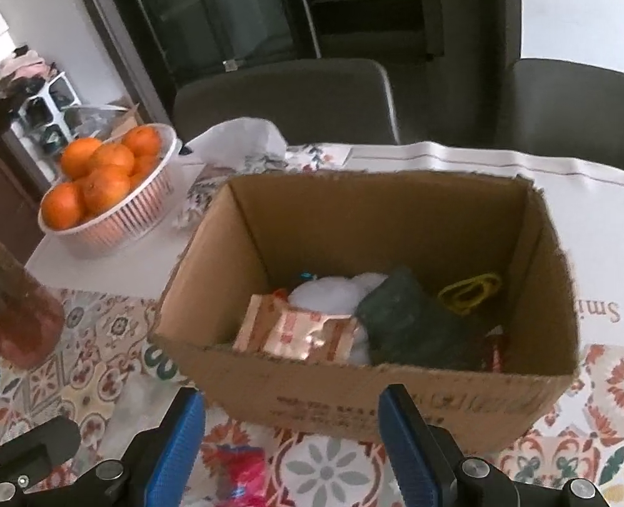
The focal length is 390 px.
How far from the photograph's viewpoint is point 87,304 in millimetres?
457

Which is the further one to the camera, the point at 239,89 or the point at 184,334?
the point at 239,89

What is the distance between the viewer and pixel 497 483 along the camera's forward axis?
0.066m

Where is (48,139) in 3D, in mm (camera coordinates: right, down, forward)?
(-1267, -597, 1507)

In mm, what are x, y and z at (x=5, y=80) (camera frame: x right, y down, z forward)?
(-1378, -853, 1223)

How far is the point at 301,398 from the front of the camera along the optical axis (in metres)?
0.220

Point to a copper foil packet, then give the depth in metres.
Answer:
[296, 332], 0.252 metres

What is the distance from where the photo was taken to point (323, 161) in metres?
0.470

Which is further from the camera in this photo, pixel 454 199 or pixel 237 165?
pixel 237 165

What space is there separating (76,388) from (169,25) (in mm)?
1535

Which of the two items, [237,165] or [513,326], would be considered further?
[237,165]

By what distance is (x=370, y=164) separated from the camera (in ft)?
1.713

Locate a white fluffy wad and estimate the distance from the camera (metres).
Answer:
[334,289], 0.313 metres

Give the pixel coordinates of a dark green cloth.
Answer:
(416, 327)

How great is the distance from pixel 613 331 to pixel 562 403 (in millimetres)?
104

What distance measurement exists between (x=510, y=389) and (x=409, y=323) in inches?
4.89

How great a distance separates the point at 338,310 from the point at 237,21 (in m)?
1.436

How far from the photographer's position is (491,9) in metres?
1.120

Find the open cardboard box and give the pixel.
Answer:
[366,401]

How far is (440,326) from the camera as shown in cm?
29.1

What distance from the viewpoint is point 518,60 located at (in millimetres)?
470
